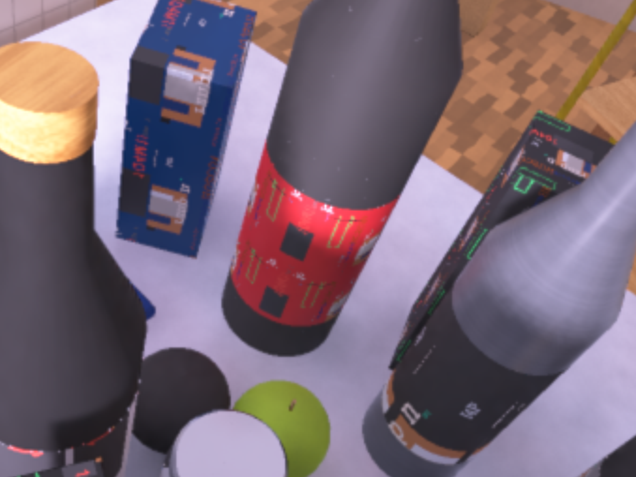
Q1. What's the depth of pixel x=132, y=136 in this frame?
A1. 0.478 m

Q2. Could you check which is nearer to the camera, the box at x=179, y=117 or pixel x=44, y=271?
A2. pixel x=44, y=271

Q3. Which one is less deep in the scene, pixel x=265, y=462 or pixel x=417, y=457?
A3. pixel x=265, y=462

Q4. Pixel x=576, y=123 vs pixel x=96, y=239, which is nearer the lens?
A4. pixel x=96, y=239

Q5. depth of pixel x=293, y=0
A5. 2.471 m

